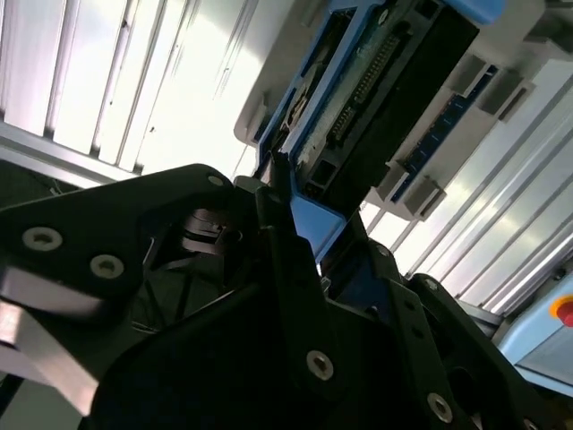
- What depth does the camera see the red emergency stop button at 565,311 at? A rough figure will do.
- approx. 40 centimetres
